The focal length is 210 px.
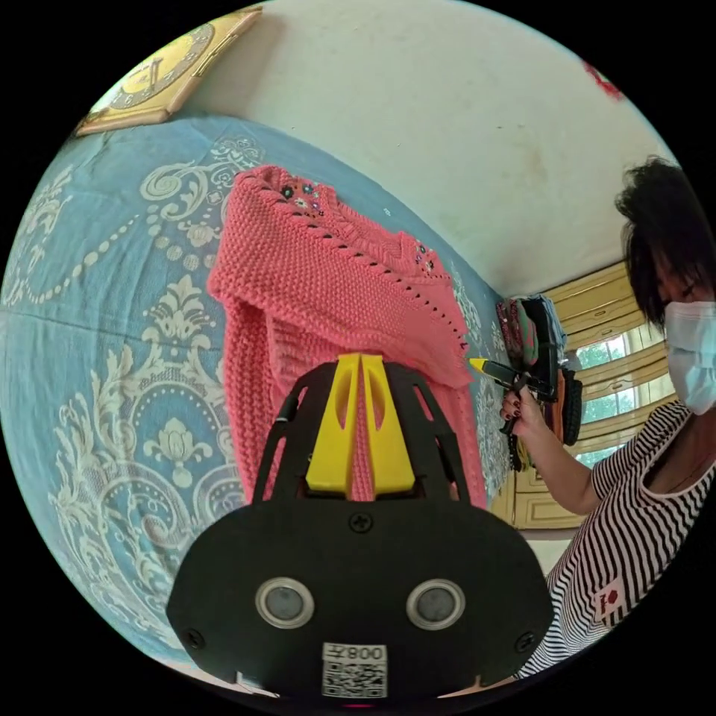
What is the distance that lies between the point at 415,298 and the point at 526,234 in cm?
103.3

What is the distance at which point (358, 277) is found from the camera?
309 mm

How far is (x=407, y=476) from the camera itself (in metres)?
0.064

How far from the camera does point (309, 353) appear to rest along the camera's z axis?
235 mm

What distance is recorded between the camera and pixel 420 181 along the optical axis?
1.819 feet

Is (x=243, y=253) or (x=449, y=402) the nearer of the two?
(x=243, y=253)

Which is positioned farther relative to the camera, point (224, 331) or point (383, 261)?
point (383, 261)

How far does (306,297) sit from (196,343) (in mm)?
135

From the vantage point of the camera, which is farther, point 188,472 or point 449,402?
point 449,402

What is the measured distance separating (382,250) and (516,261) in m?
1.175

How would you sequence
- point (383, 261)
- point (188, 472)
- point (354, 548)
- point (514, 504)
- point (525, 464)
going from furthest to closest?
1. point (514, 504)
2. point (525, 464)
3. point (383, 261)
4. point (188, 472)
5. point (354, 548)

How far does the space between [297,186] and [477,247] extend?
101.0cm

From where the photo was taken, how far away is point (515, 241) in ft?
2.744

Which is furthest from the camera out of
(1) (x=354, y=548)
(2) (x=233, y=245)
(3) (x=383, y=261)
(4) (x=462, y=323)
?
(4) (x=462, y=323)

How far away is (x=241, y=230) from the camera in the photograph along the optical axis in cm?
19.7

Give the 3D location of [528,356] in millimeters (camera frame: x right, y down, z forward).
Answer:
(1008, -45, 1014)

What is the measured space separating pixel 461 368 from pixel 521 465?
70.7 cm

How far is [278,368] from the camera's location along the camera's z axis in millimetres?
205

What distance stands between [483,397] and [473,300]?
46.8cm

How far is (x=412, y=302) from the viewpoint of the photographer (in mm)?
391

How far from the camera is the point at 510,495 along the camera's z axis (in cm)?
140.0

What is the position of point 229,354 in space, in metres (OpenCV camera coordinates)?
(-0.132, -0.010, 0.189)

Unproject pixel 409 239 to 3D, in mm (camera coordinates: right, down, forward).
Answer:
(140, -348, 514)
